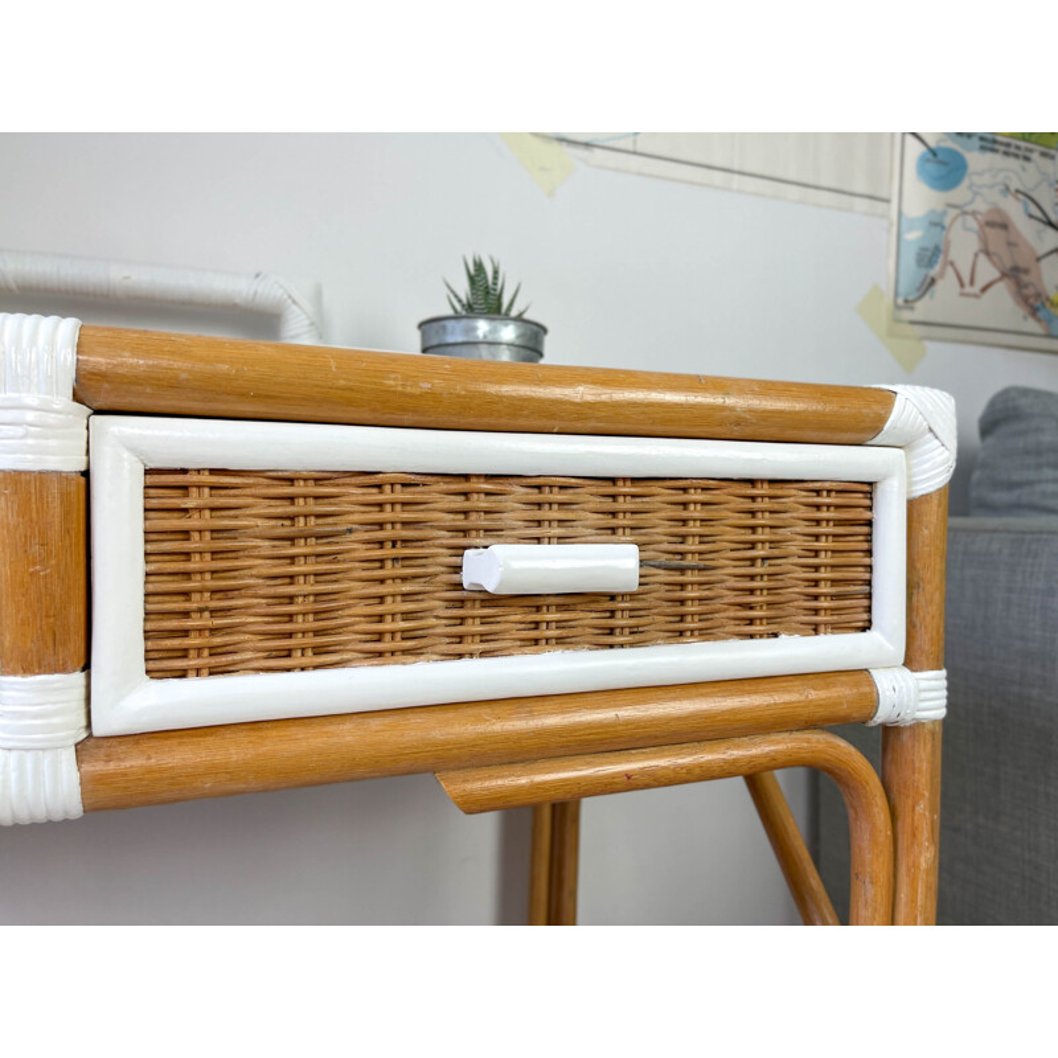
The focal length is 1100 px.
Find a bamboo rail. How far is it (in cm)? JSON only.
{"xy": [452, 392], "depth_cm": 52.6}
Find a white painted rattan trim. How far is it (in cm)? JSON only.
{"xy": [474, 673], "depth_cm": 54.4}
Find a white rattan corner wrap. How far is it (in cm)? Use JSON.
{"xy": [922, 435], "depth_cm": 61.6}
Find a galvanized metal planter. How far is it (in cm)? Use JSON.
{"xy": [483, 337], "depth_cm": 69.4}
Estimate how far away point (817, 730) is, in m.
0.614
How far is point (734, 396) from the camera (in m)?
0.570
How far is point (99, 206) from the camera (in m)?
0.826
